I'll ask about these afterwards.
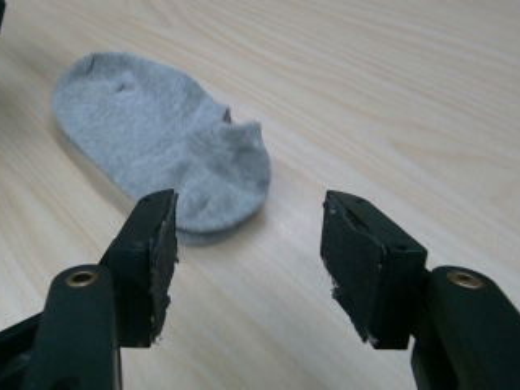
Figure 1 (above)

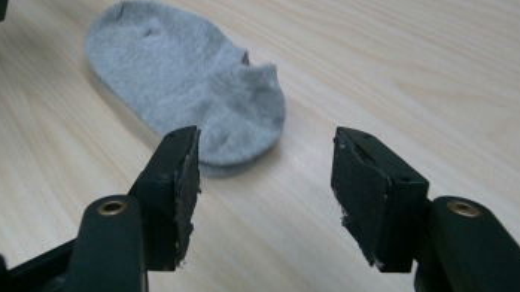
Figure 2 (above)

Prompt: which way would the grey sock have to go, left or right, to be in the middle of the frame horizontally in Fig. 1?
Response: right

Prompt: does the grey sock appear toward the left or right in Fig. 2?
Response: left

